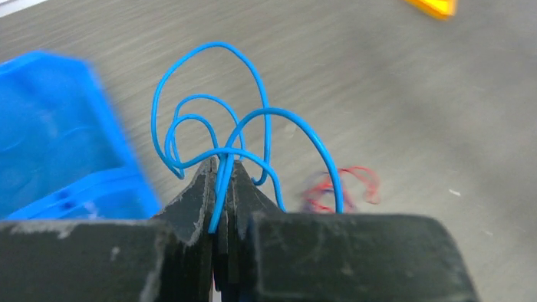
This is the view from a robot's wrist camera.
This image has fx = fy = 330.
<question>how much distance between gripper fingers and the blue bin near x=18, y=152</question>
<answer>14.2 inches</answer>
